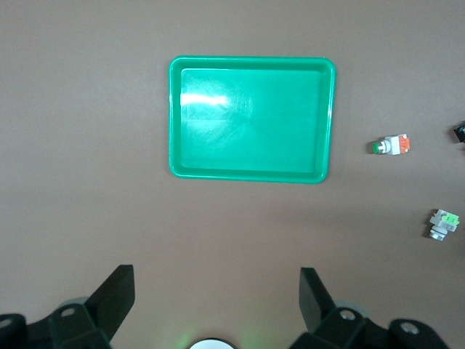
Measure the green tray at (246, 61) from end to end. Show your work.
Physical size: about 33.7 cm
Opposite edges: (168, 118), (331, 121)
Size in pixels = sqrt((331 - 168)^2 + (121 - 118)^2) = 163 px
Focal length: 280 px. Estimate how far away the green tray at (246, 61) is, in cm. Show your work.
Distance from the camera = focal length * physical size / size in pixels = 280 * 33.7 / 163 = 57.9 cm
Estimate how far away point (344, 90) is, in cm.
58.3
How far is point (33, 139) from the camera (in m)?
0.64
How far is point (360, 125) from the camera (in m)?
0.59
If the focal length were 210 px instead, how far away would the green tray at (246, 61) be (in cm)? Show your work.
Distance from the camera = focal length * physical size / size in pixels = 210 * 33.7 / 163 = 43.4 cm
